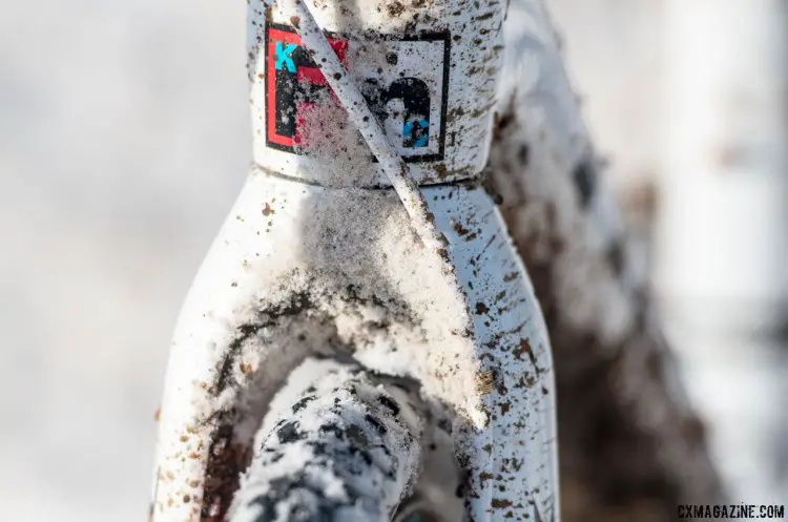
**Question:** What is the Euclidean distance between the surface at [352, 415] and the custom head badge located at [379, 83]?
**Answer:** 76 mm

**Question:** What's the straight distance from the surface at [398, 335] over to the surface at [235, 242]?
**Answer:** 45 mm

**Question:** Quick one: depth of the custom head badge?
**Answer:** 310 mm

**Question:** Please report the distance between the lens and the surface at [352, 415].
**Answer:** 306 mm

